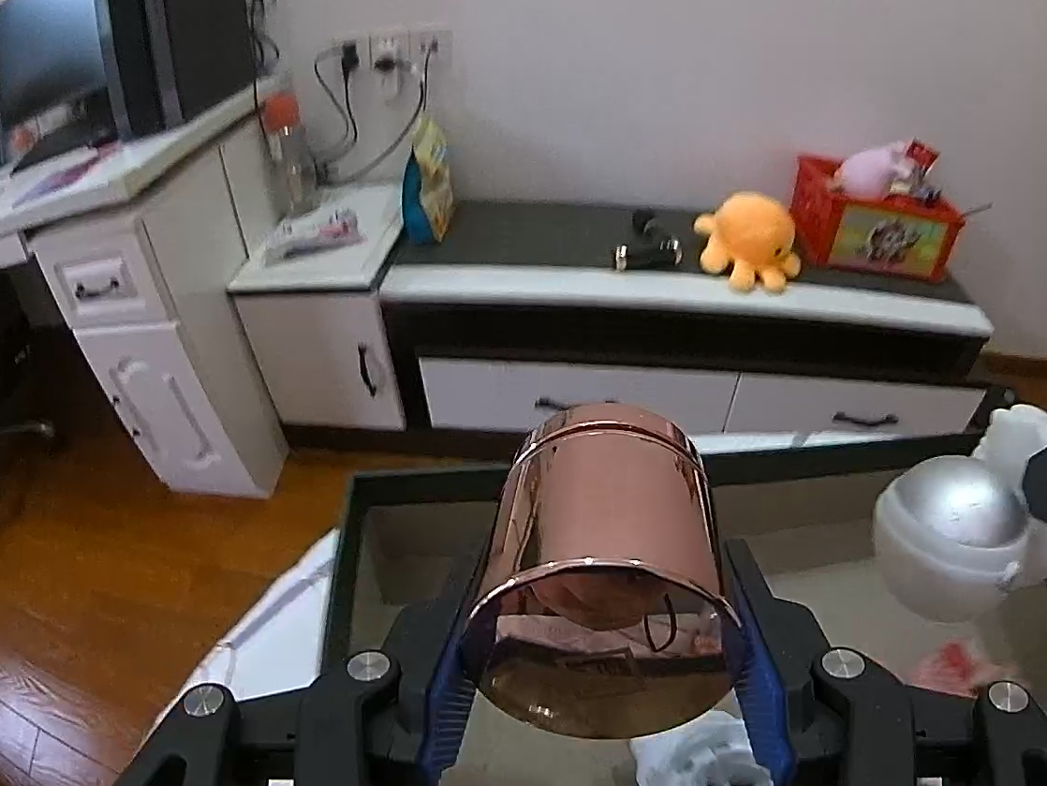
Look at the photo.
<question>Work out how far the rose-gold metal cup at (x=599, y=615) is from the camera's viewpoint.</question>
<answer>around 0.082 m</answer>
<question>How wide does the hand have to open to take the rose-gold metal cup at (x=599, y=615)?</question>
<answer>around 0.037 m</answer>
